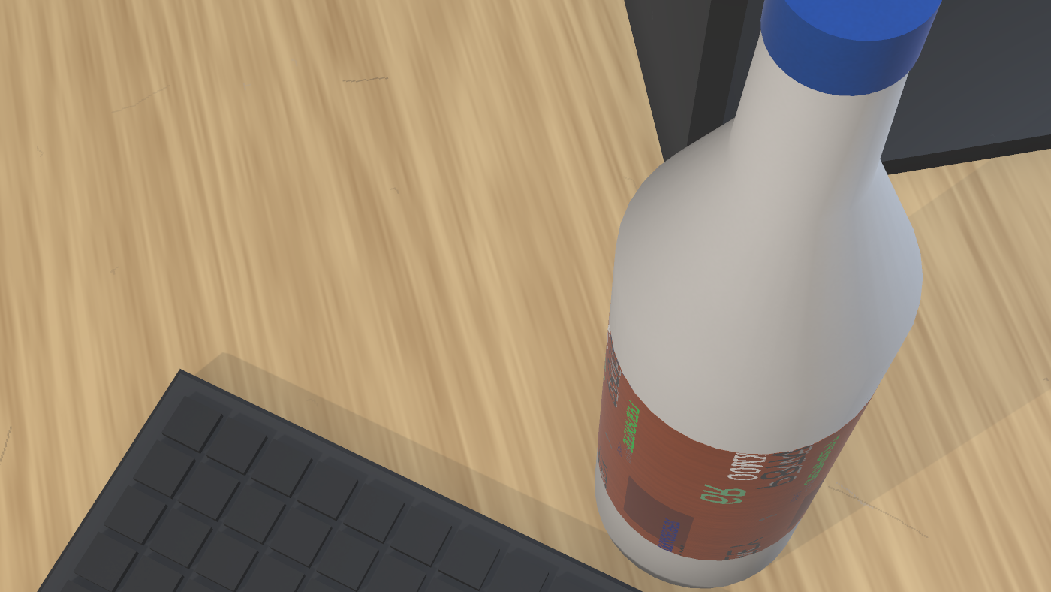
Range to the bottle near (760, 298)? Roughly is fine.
About 313 millimeters from the camera.

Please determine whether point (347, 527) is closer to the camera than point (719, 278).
No.

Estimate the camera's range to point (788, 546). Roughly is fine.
That's 509 millimeters.

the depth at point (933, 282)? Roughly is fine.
It's 552 millimeters away.

